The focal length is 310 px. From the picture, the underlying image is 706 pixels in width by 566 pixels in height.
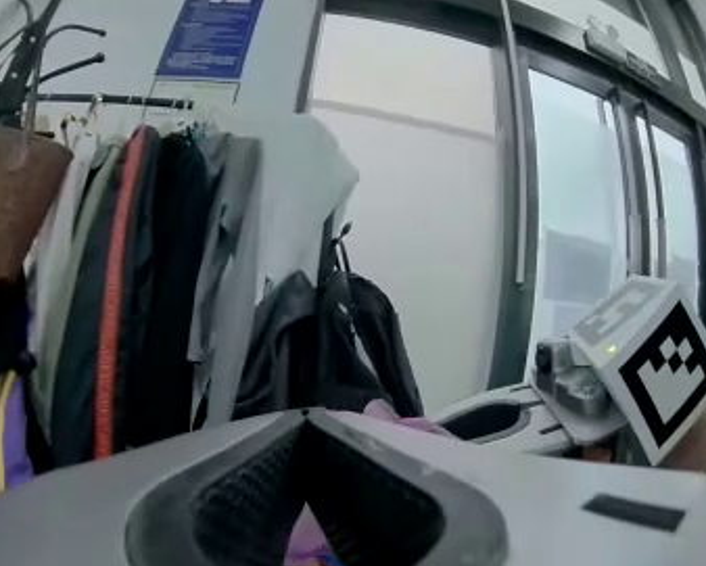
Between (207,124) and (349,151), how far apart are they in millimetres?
709

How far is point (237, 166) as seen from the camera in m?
0.524

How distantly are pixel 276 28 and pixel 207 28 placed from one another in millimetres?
235

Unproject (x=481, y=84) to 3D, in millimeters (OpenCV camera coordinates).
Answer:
(640, -921, 1320)

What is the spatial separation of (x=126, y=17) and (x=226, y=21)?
0.421 m

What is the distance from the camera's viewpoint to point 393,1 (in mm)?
1212

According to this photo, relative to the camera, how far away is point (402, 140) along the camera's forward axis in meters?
1.239

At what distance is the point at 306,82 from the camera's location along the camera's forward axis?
1.100m

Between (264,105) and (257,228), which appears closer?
(257,228)

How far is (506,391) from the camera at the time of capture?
0.722ft

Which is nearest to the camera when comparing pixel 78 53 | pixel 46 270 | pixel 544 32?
pixel 46 270

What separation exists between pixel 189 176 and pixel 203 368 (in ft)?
1.149

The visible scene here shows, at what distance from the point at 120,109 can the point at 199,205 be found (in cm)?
45.0

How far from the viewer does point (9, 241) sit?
11.42 inches

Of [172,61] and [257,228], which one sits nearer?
[257,228]

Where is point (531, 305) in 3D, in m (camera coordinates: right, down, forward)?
(0.727, 0.099, 1.239)

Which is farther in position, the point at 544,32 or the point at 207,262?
the point at 544,32

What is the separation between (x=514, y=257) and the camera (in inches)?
47.05

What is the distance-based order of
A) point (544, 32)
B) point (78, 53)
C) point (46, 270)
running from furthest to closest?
1. point (544, 32)
2. point (78, 53)
3. point (46, 270)

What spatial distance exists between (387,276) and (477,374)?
0.542 m

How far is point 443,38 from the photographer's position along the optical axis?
130.8 cm

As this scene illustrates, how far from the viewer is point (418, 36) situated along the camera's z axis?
128.8 centimetres

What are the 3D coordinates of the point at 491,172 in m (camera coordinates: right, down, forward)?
(0.608, -0.464, 1.290)
